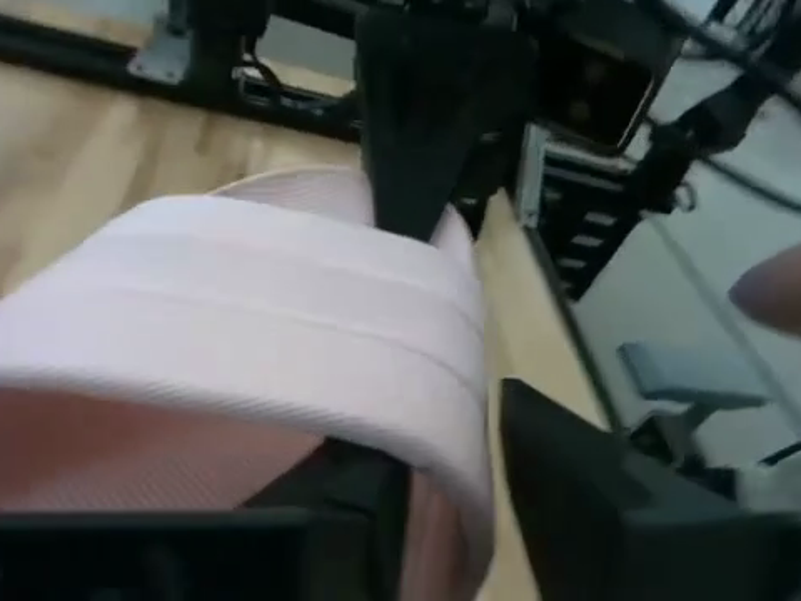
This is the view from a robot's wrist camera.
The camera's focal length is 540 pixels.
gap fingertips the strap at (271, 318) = 4.3 centimetres
